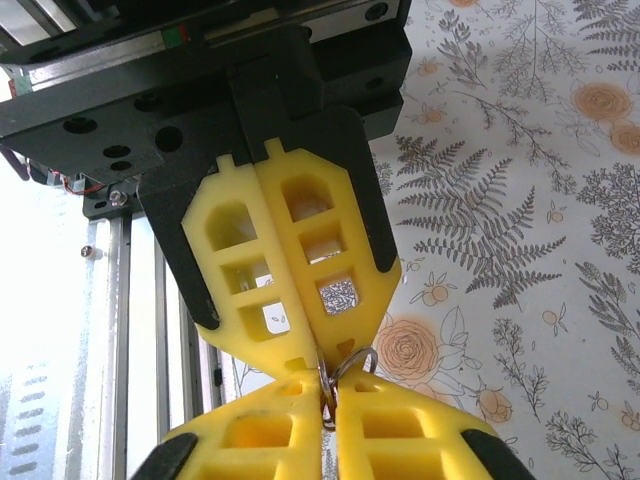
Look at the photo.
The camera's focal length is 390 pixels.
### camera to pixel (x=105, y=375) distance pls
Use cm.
~27.0 cm

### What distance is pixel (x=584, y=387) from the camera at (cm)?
~22.0 cm

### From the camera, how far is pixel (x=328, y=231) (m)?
~0.092 m

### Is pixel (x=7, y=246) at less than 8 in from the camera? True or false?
False

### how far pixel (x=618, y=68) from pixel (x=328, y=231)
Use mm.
~360 mm

